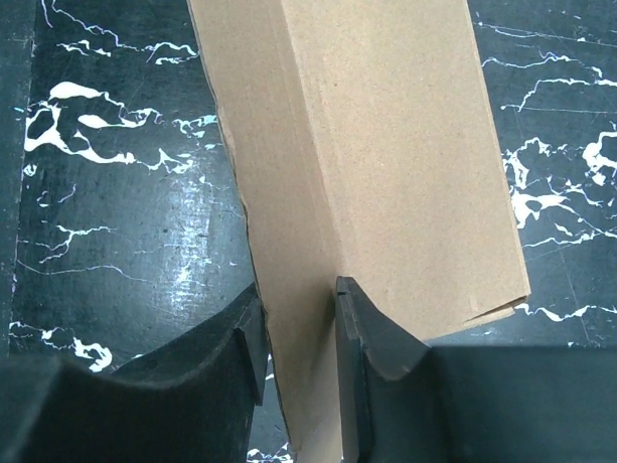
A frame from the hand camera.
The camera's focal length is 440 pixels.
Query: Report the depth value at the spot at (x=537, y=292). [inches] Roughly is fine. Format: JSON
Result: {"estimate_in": 10}
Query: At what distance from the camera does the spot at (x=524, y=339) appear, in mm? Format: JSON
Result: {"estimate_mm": 247}
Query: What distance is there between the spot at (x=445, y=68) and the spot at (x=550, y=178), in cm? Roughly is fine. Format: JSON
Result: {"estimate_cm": 11}
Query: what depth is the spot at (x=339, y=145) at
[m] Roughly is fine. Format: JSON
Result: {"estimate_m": 0.16}
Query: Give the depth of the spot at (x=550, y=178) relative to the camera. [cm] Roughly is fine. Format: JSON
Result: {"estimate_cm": 24}
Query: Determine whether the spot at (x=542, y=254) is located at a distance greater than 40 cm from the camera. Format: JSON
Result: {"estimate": false}
